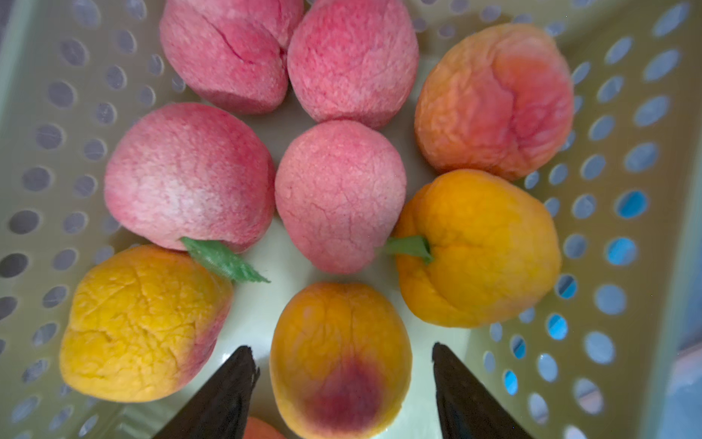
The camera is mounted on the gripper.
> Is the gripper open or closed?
The gripper is open, with its two dark fingers spread apart.
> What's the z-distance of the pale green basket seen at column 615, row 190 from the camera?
approx. 0.089 metres
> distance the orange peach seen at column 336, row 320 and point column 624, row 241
approx. 0.099 metres
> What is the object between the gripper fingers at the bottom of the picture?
It is a yellow-orange peach, apparently artificial, with a reddish patch.
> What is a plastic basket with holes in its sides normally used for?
It is normally used for holding, storing or carrying things.
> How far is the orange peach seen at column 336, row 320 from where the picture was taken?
approx. 0.102 metres
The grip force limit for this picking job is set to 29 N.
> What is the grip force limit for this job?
The grip force limit is 29 N.
